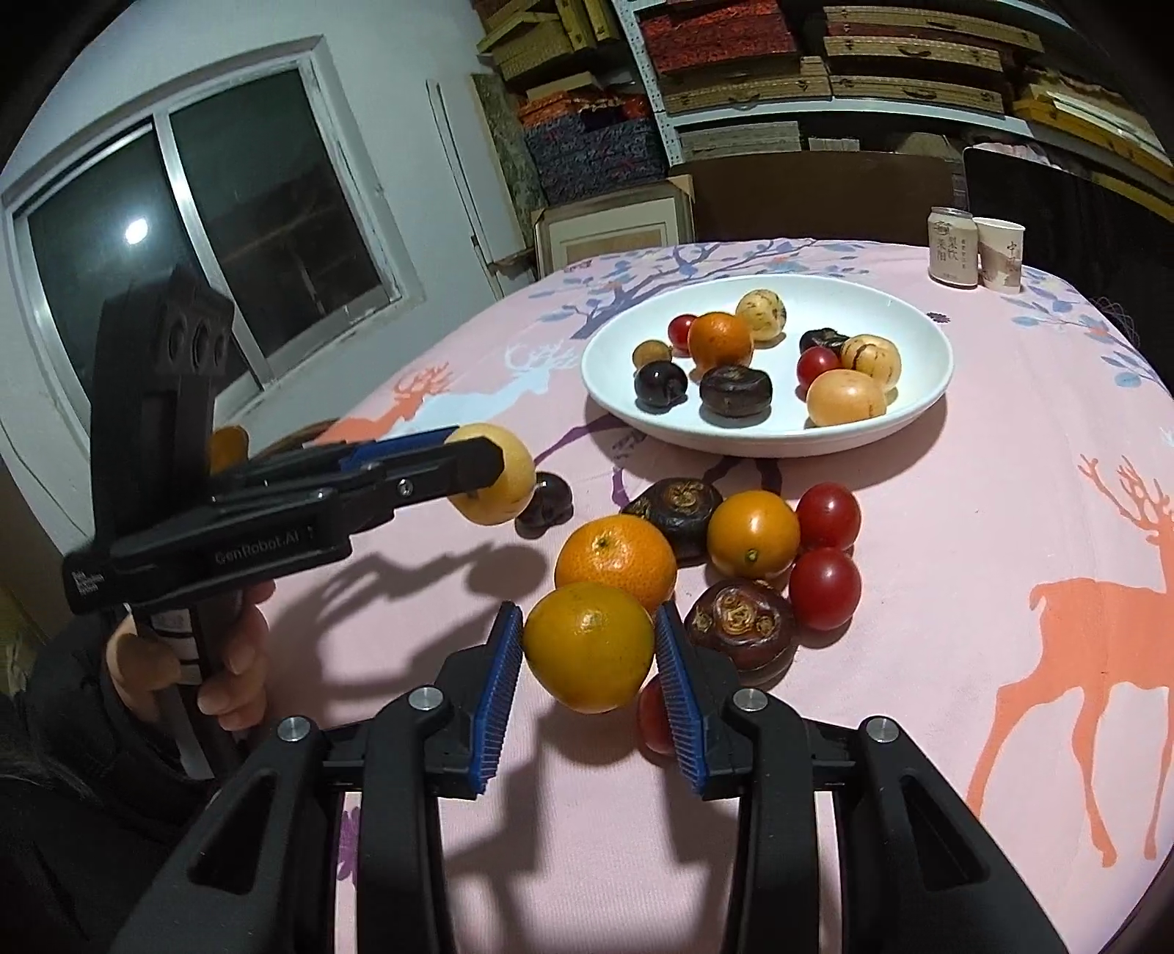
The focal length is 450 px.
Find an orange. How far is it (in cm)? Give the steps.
Location: (621, 551)
Edge pixels: (565, 542), (675, 574)
Size in the image = √((675 - 565)² + (574 - 542)²) = 115 px
Physical size ≈ 4.3 cm
Depth = focal length × physical size / size in the image = 450 × 4.3 / 115 = 16.8 cm
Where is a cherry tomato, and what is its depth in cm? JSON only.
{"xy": [825, 581], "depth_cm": 14.0}
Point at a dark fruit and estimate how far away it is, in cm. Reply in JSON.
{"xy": [679, 505], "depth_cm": 19.4}
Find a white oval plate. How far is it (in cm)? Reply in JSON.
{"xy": [817, 303], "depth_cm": 32.3}
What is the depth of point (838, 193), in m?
0.919
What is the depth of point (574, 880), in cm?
10.5
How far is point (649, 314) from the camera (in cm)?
35.7
